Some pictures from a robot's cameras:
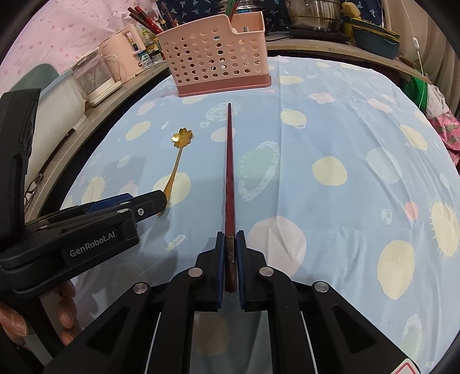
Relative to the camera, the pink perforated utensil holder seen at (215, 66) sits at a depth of 25 cm.
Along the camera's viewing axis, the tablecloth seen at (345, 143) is 16 cm out.
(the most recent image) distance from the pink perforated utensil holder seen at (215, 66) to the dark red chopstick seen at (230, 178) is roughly 22 cm
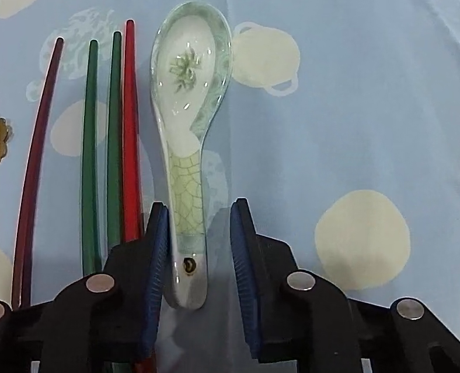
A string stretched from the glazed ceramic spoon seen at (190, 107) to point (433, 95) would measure 10 cm.
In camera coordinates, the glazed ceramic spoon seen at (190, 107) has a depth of 14 cm.
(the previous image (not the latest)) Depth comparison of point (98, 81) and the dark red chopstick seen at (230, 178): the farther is point (98, 81).
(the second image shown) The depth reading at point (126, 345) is 7 cm.
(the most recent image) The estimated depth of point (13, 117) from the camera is 16 cm.
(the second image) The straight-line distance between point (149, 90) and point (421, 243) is 13 cm.
